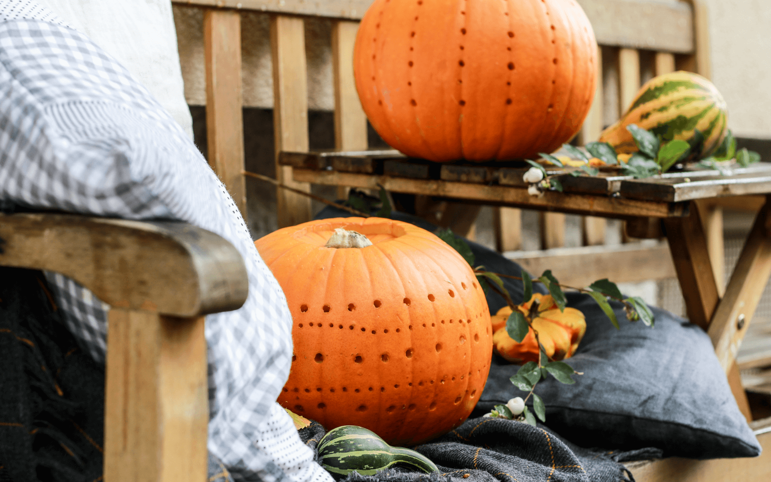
### Whats the length of the wooden slat at (497, 193)
[cm] Roughly is fine. Write numbers in words.
forty-four centimetres

### Whats the length of the grey cushion at (625, 380)
[cm] Roughly is fine. Write numbers in words.
fifty-three centimetres

### Check whether the orange pumpkin with drilled holes at (379, 326) measures more than 37 centimetres from side to side.
no

